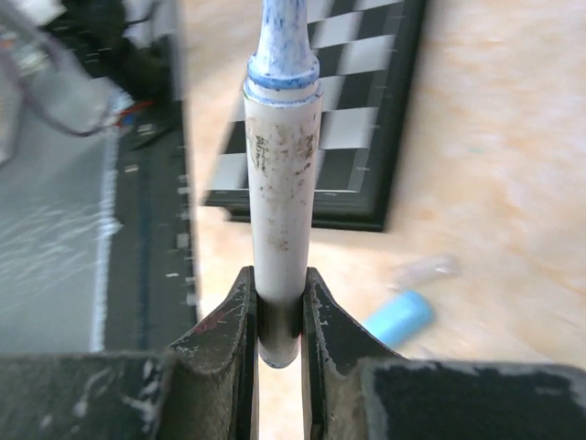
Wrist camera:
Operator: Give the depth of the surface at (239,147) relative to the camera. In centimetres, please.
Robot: about 35.7cm
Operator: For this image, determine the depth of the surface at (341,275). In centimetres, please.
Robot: about 29.9cm
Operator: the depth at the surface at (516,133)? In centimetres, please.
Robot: about 27.6cm
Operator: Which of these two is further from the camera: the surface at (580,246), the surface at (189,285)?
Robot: the surface at (189,285)
